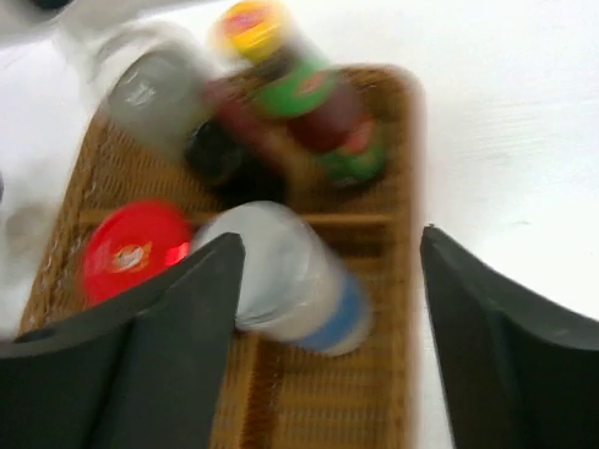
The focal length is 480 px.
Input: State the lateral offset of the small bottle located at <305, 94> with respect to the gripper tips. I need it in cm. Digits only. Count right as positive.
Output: -1.8
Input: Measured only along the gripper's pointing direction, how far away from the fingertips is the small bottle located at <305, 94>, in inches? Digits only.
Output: 5.1
